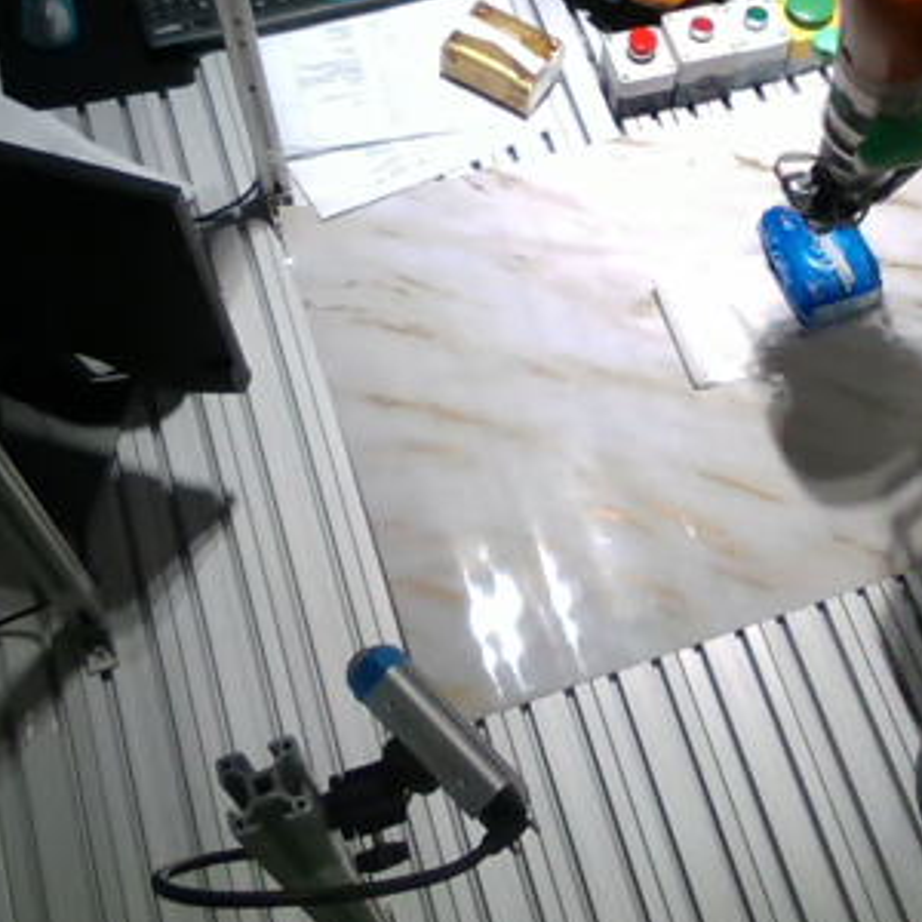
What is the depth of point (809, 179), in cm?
130.8
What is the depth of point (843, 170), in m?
1.270
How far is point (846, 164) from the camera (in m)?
1.260
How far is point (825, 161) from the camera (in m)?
1.287
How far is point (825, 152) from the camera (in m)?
1.282
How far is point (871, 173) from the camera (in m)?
1.263
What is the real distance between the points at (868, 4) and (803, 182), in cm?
28.4
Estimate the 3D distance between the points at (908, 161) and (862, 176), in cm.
8.5
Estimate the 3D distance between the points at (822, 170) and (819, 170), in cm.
0.4
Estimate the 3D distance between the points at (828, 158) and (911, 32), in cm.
25.1
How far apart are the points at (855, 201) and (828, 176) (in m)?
0.096
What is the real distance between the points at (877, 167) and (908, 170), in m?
0.091
